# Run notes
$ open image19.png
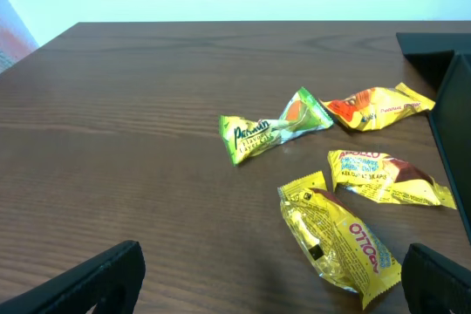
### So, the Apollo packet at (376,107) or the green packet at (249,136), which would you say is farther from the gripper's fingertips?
the Apollo packet

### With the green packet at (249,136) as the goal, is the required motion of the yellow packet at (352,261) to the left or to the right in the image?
left

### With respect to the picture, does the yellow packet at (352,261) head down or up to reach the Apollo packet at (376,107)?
up

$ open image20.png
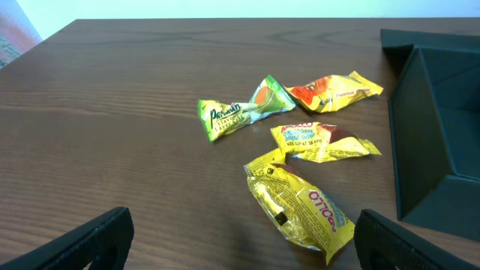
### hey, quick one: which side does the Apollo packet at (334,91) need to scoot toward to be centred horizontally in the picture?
left

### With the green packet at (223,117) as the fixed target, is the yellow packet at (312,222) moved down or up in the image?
up

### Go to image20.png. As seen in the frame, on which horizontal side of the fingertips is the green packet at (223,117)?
left

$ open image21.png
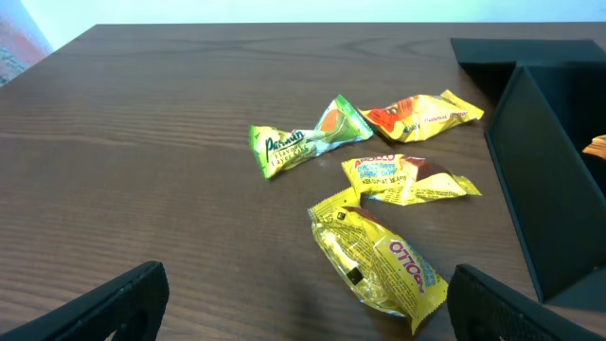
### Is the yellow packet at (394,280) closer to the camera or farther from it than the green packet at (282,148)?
closer

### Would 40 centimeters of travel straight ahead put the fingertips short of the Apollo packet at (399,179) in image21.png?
no

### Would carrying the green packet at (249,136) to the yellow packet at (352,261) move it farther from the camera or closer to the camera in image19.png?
closer

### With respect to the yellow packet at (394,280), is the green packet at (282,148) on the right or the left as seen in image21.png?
left

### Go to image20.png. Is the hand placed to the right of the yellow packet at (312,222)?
no

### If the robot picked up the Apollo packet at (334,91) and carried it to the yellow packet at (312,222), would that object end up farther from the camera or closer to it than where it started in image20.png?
closer

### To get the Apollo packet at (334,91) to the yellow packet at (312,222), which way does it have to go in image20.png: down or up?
down

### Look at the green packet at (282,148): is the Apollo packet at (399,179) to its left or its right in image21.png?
right

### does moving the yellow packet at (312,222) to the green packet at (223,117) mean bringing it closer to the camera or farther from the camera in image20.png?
farther

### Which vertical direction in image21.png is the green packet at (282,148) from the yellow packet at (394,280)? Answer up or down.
up

